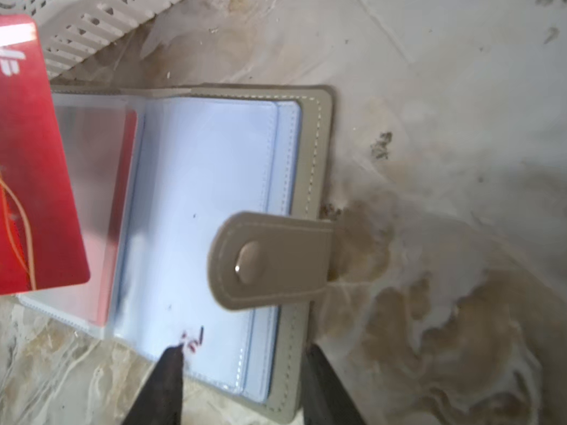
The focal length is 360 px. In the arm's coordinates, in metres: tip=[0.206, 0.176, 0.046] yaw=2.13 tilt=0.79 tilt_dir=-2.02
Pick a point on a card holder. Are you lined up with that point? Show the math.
Card holder: at (213, 152)
Where the gripper would land if lowered straight down: (288, 336)
Gap right in the picture ≈ -0.028 m
Gap up in the picture ≈ 0.060 m
Picture right, in the arm's axes = (cos(yaw), sin(yaw)) = (cos(2.13), sin(2.13)) = (-0.531, 0.848)
Picture up, in the arm's axes = (-sin(yaw), cos(yaw)) = (-0.848, -0.531)
Move = gap right · picture right + gap up · picture up = -0.028 · (-0.531, 0.848) + 0.060 · (-0.848, -0.531) = (-0.036, -0.056) m
New position = tip + move = (0.206, 0.176) + (-0.036, -0.056) = (0.170, 0.120) m
Length of the move = √((-0.036)² + (-0.056)²) = 0.067 m
Lined up (within 0.02 m)? 0.067 ≥ 0.02, so no
